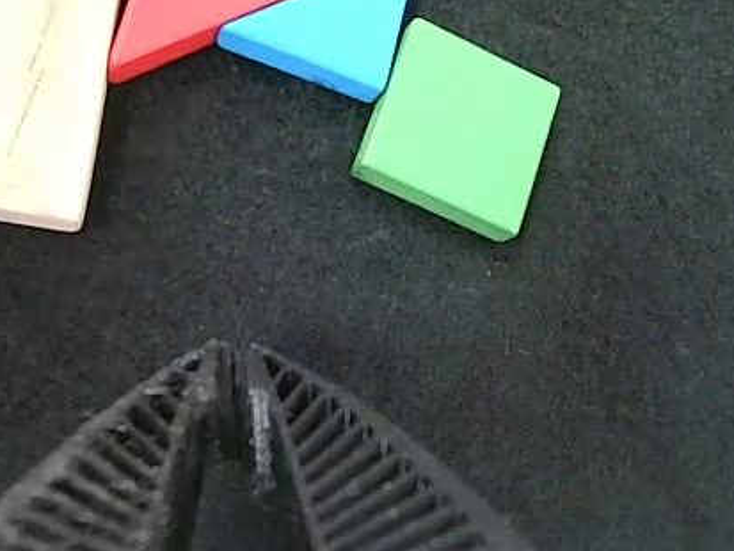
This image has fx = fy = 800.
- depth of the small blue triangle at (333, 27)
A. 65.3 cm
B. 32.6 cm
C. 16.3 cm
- C.
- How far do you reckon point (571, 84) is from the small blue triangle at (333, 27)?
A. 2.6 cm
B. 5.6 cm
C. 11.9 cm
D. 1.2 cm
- B.
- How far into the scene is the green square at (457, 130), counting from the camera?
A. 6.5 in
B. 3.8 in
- A.
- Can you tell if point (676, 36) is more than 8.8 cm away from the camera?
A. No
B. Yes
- B.
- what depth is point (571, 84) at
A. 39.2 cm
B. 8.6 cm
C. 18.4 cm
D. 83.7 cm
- C.
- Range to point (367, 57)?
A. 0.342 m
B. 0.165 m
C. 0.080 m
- B.
